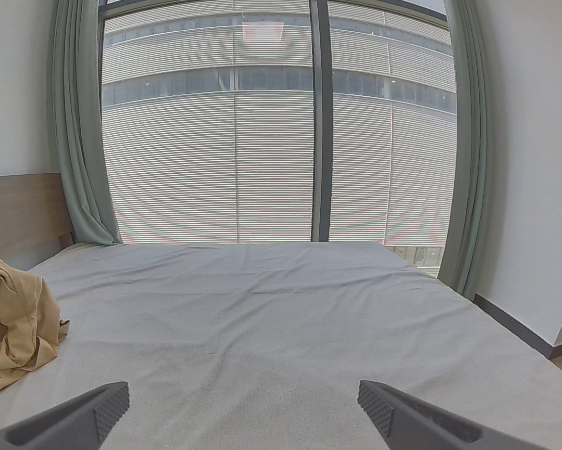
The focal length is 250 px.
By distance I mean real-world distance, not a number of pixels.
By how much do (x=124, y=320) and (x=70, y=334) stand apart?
0.154 metres

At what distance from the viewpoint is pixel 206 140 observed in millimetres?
1454

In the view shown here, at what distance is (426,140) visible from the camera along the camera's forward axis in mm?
1521

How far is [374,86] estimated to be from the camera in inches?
57.20

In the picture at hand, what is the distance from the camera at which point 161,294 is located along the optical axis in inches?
29.10

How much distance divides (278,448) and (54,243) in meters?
1.602

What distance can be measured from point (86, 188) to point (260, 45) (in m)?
1.387

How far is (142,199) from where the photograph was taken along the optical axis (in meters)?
1.425

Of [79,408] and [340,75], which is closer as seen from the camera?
[79,408]

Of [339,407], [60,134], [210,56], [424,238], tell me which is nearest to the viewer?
[339,407]

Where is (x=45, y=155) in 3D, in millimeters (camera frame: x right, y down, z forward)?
(-1391, -478, 1097)

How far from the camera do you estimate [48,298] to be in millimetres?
424

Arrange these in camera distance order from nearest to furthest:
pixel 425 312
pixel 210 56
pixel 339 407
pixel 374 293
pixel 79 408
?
1. pixel 79 408
2. pixel 339 407
3. pixel 425 312
4. pixel 374 293
5. pixel 210 56

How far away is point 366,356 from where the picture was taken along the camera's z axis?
1.603 feet

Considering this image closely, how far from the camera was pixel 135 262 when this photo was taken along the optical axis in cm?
103.5

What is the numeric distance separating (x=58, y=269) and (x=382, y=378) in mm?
1314

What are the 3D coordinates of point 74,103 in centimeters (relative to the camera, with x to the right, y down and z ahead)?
(-117.4, -76.9, 111.2)

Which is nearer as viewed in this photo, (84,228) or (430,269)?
(84,228)

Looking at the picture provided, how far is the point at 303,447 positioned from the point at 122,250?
4.308 ft

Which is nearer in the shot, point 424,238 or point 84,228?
point 84,228

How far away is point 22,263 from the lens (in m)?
0.858

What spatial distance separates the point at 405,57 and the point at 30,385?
2291 millimetres

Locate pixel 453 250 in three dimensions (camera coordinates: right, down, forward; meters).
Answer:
(1.137, 0.132, 1.494)
